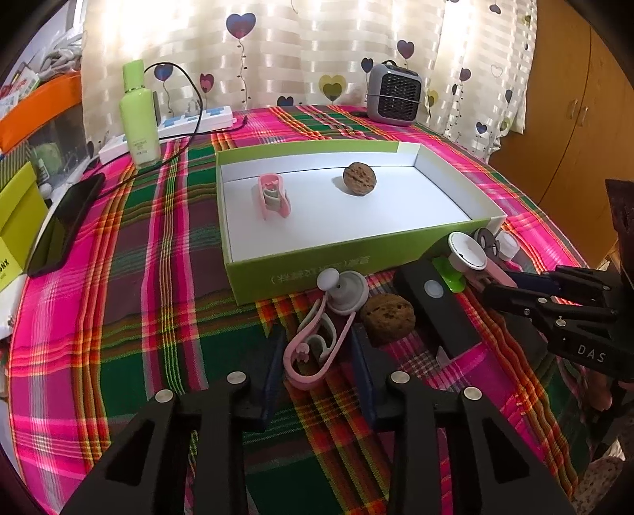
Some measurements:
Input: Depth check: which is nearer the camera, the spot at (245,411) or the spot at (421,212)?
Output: the spot at (245,411)
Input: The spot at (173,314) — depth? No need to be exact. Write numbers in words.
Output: one hundred twenty-eight millimetres
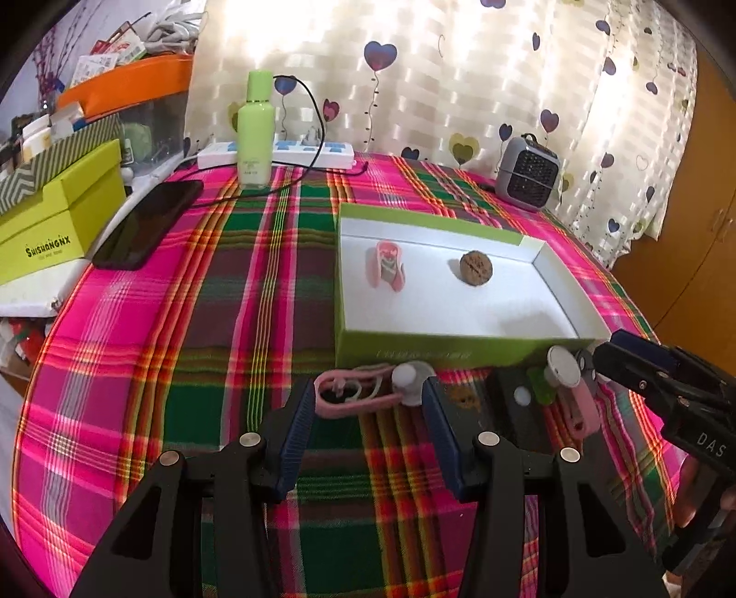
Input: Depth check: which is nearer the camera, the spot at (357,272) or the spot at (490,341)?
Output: the spot at (490,341)
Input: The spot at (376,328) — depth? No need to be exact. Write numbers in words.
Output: one hundred ninety-one millimetres
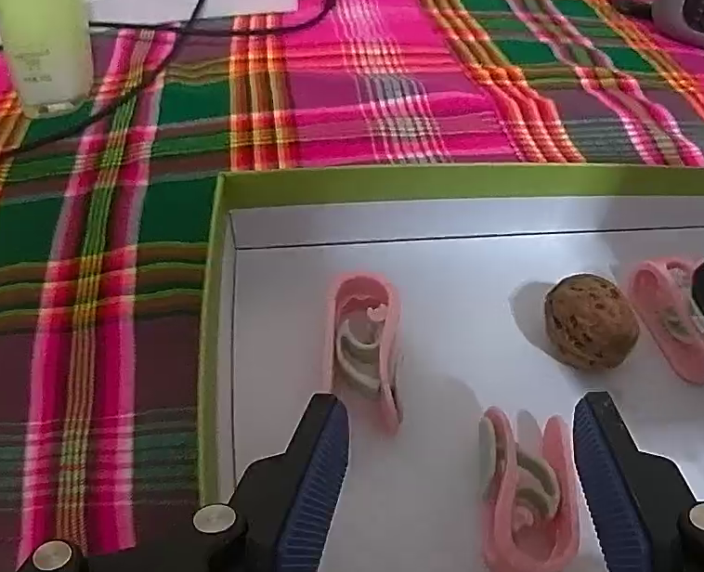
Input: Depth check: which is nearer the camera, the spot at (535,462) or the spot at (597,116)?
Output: the spot at (535,462)
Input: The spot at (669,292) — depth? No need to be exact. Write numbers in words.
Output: one hundred seventy-two millimetres
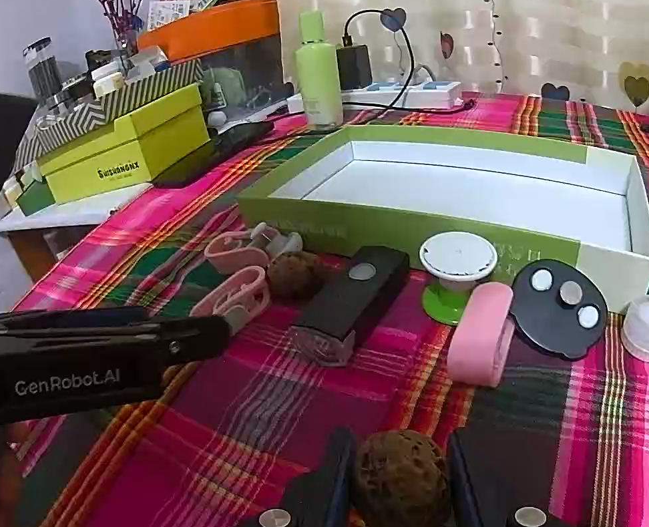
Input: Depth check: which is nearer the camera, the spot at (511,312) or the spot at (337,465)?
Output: the spot at (337,465)
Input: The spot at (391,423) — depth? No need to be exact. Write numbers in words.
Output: one hundred forty-three millimetres
